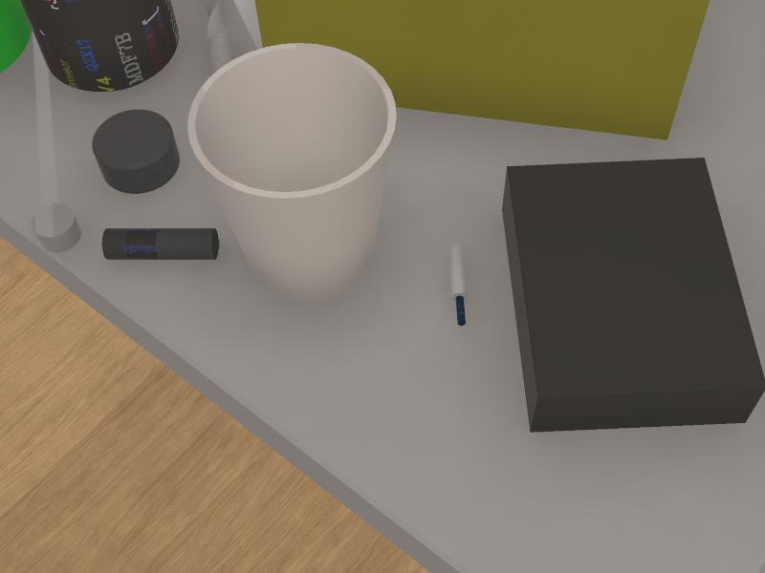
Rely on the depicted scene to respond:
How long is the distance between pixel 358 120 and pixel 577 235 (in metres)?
0.10

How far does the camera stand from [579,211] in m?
0.44

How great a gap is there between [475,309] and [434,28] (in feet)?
0.43

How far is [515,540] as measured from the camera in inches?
15.59

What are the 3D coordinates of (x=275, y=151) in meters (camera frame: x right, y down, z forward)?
(-0.047, -0.060, 0.458)

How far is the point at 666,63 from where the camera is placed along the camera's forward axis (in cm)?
46.5

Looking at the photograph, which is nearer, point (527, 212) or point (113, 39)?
point (527, 212)

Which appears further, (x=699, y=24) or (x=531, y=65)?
(x=531, y=65)

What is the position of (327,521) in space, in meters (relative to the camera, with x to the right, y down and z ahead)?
(-0.062, 0.267, 1.173)

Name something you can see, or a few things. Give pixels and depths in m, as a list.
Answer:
- battery (161, 244): 0.462 m
- box (626, 297): 0.417 m

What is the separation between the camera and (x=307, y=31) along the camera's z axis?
1.606ft

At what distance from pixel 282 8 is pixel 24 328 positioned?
37.72 inches

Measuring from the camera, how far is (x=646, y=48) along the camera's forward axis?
460 millimetres

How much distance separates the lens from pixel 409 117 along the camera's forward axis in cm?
51.7

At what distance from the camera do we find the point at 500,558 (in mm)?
392

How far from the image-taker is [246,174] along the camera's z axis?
1.483 ft

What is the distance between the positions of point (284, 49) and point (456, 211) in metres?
0.12

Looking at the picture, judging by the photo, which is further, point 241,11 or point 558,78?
point 241,11
